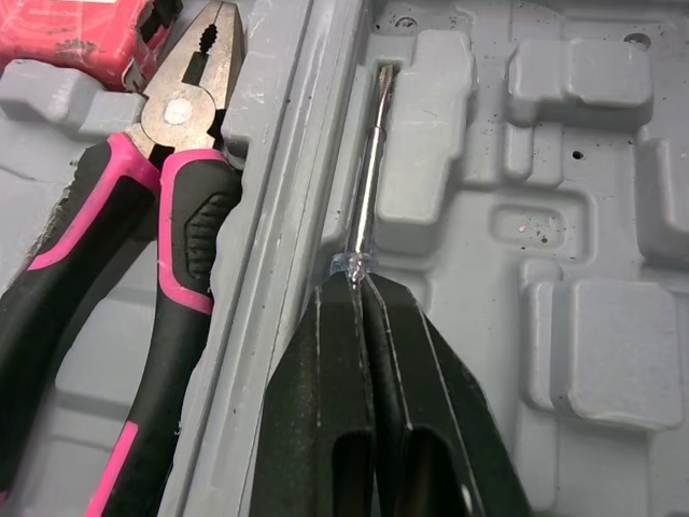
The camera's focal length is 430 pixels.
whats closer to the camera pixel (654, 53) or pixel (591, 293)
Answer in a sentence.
It looks like pixel (591, 293) is nearer.
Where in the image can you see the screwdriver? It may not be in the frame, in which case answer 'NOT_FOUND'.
(367, 184)
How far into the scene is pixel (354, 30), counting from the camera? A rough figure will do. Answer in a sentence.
It's roughly 12 cm from the lens.
